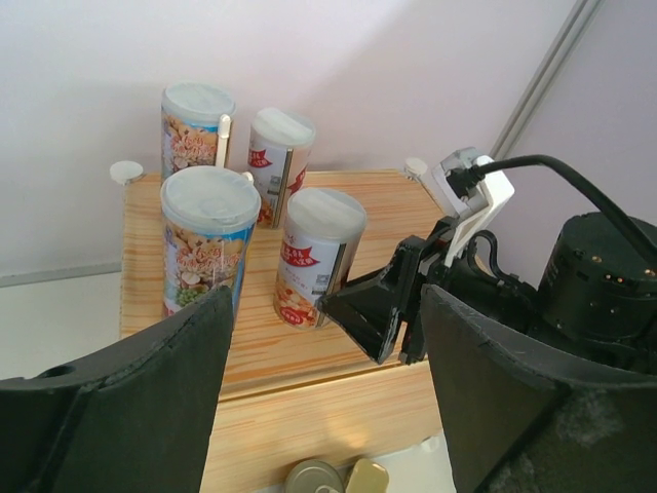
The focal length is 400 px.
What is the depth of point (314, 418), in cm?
39.9
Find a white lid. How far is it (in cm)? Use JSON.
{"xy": [206, 199], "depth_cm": 26.4}
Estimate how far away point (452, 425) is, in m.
0.115
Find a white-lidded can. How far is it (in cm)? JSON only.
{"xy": [326, 220], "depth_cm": 31.8}
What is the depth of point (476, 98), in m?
0.794
